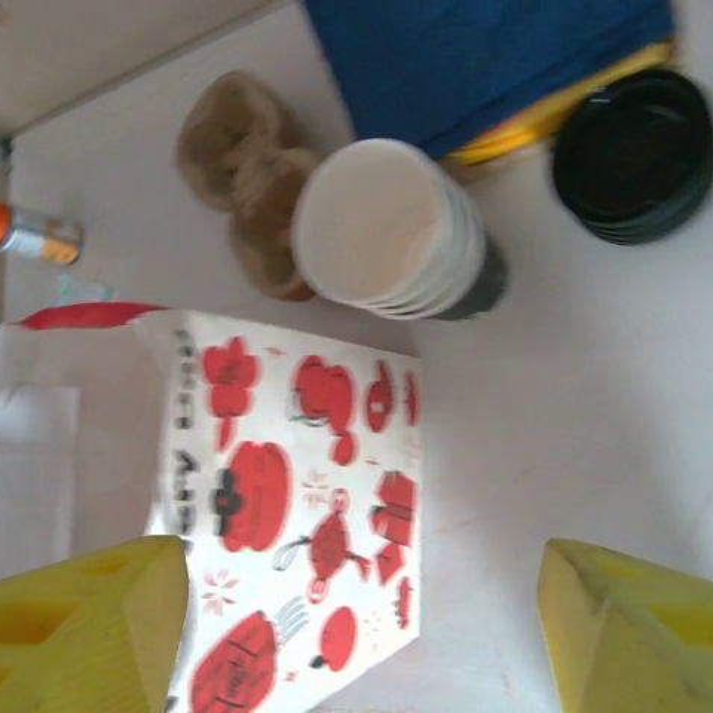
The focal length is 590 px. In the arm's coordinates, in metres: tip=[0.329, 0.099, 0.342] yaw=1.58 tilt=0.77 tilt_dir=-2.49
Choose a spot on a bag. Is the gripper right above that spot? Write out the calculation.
Bag: pixel (285, 476)
Where the gripper would land: (616, 463)
Offset right in the picture ≈ -0.141 m
Offset up in the picture ≈ -0.004 m
Picture right, in the arm's axes = (cos(yaw), sin(yaw)) = (cos(1.58), sin(1.58)) = (-0.009, 1.000)
Picture up, in the arm's axes = (-sin(yaw), cos(yaw)) = (-1.000, -0.009)
Move = offset right × picture right + offset up × picture up = -0.141 × (-0.009, 1.000) + (-0.004) × (-1.000, -0.009) = (0.005, -0.141) m
New position = tip + move = (0.329, 0.099) + (0.005, -0.141) = (0.334, -0.042) m
Length of the move = √(0.005² + (-0.141)²) = 0.141 m
Lined up (within 0.02 m)? 0.141 ≥ 0.02, so no
